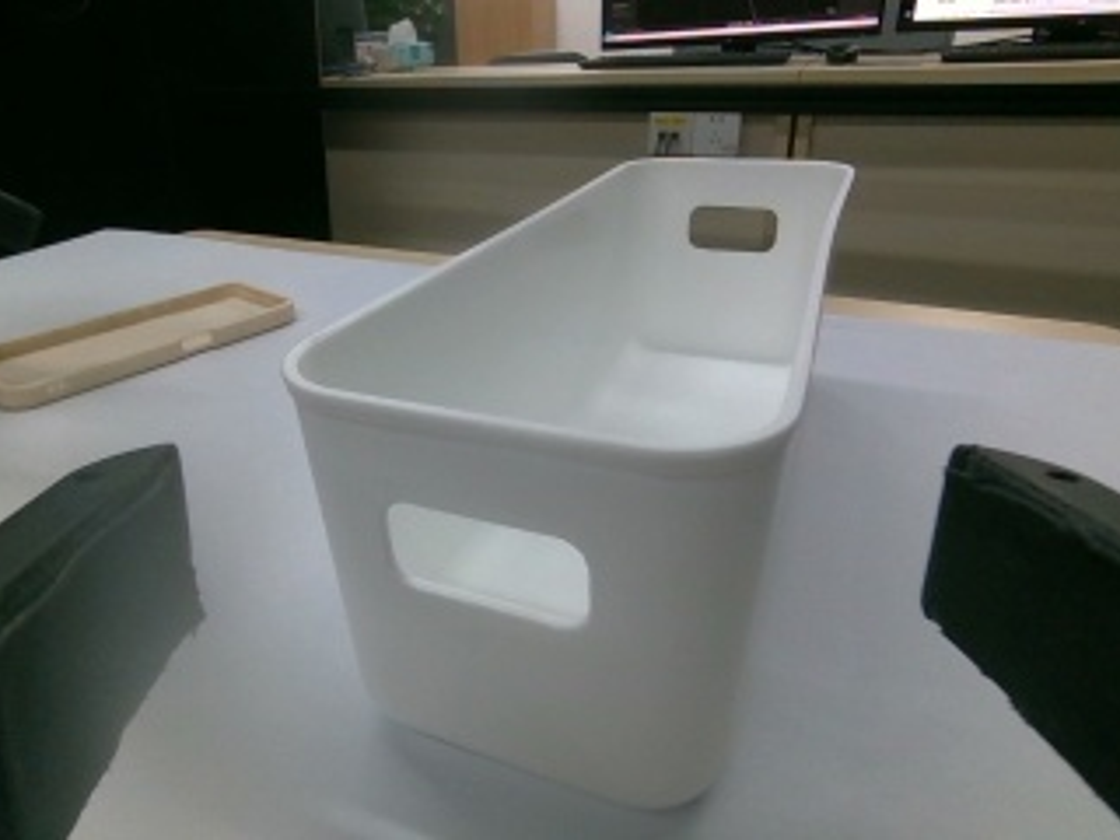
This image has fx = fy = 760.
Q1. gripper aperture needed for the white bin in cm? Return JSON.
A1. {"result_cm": 8.7}

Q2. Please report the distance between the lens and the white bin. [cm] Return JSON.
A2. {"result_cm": 30.0}

